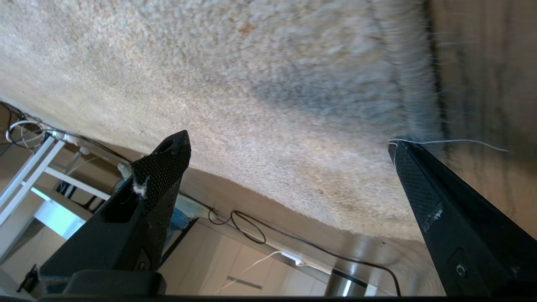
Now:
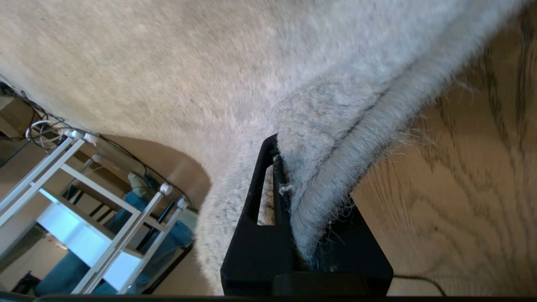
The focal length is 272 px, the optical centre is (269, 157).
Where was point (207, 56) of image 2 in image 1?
[133, 109]
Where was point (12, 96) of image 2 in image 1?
out of view
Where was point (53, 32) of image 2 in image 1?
out of view
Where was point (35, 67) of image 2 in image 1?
out of view
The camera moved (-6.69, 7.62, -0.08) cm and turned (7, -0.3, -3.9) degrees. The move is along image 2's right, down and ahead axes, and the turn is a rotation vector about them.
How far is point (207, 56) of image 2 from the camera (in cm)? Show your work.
Match in image 1: (133, 109)
Lens distortion: small
Corrected for the turn = (133, 109) rotated by (-7, 0.3, 3.9) degrees = (139, 134)
Disparity in y = 134 - 56 = 78 px
Pixels from centre = 134 - 157 = -23 px
Depth = (focal length × move down - pixels from centre × move ahead) / disparity = (272 × 7.62 - (-23) × (-0.08)) / 78 = (2072.64 - 1.84) / 78 = 2070.8 / 78 = 26.5 cm
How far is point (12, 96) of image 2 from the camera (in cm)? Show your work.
Match in image 1: out of view, so can't triangulate
Depth ≈ 120.3 cm
